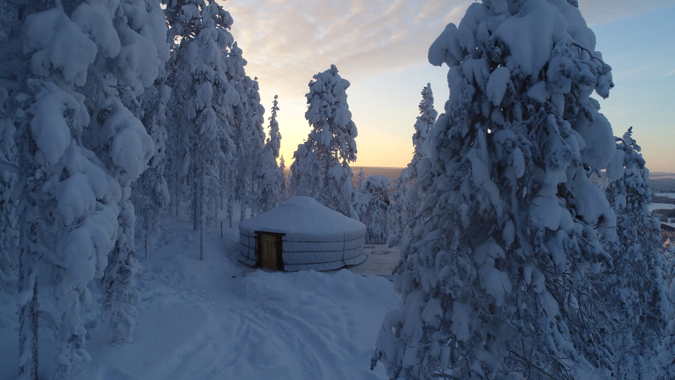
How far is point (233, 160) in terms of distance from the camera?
1898 centimetres

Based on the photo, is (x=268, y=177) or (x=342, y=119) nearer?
(x=342, y=119)

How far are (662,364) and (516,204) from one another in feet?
31.0

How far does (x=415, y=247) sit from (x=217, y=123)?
1354 centimetres

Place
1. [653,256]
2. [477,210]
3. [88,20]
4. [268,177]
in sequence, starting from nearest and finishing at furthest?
[477,210] → [88,20] → [653,256] → [268,177]

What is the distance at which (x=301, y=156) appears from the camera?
21953mm

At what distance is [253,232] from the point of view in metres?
16.6

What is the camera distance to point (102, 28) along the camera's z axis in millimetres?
5073

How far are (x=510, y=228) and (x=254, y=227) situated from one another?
14276mm

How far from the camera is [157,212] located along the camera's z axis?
14.0 m

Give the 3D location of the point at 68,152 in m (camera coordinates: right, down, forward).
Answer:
(-4.11, -0.57, 5.19)

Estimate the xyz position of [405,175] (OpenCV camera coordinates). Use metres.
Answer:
(5.42, -1.17, 27.17)

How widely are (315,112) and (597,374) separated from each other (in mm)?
18567

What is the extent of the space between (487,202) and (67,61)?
19.3ft

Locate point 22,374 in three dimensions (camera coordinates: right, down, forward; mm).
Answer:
(-4766, 2783, 5130)

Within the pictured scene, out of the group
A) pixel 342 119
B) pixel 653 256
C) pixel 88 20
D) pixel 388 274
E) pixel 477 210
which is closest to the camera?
pixel 477 210

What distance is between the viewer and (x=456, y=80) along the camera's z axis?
3.99 meters

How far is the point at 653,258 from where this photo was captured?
10.00 metres

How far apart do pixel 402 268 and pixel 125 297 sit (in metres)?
5.82

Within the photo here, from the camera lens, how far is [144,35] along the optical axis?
6015mm

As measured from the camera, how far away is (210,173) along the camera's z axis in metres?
15.6

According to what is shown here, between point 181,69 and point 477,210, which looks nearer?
point 477,210
